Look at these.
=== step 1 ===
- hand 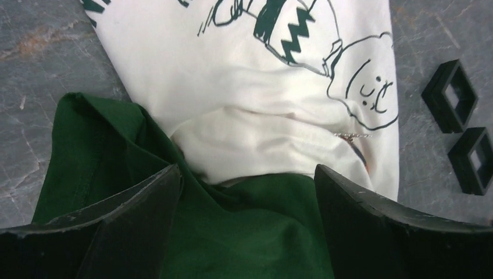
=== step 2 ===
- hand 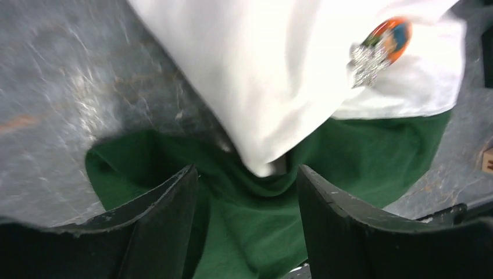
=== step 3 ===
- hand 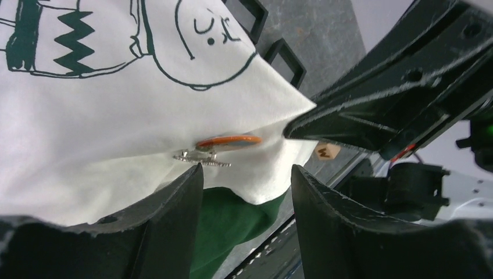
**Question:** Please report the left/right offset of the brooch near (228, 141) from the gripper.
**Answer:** Left: 12 mm

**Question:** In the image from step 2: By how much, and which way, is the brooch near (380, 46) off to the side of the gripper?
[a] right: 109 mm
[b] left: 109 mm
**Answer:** [a] right: 109 mm

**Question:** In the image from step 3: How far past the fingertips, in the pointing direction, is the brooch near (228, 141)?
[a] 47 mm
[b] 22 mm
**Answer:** [b] 22 mm

